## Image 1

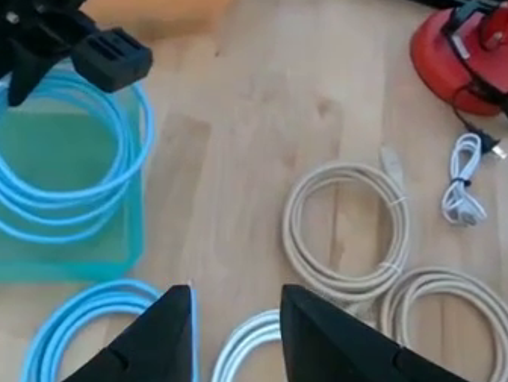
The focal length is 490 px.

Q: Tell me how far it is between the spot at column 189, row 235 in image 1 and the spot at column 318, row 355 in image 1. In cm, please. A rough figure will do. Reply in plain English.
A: Close to 37 centimeters.
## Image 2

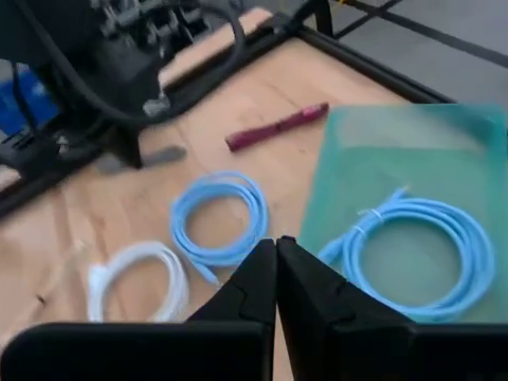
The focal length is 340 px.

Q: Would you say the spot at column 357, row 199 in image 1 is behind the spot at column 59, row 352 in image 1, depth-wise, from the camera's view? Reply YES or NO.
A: YES.
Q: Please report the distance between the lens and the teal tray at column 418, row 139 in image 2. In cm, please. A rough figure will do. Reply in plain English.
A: 46 centimeters.
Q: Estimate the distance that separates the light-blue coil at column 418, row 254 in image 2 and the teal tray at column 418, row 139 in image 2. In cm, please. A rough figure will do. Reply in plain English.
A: They're about 17 centimeters apart.
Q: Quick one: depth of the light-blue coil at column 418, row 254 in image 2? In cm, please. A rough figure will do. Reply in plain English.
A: Close to 37 centimeters.
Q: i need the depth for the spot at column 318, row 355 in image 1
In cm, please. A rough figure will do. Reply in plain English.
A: Its depth is about 8 centimeters.
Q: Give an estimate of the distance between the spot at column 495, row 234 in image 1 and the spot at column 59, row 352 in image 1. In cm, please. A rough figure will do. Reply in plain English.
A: The distance is about 46 centimeters.
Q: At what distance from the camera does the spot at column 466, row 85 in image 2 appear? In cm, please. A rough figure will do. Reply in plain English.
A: 163 centimeters or so.
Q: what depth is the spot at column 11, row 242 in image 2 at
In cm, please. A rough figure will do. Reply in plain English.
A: Looks like 57 centimeters.
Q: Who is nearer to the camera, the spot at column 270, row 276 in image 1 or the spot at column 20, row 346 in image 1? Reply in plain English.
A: The spot at column 20, row 346 in image 1 is the nearer one.
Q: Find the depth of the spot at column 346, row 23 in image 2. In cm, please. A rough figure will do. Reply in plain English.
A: It's roughly 224 centimeters from the lens.
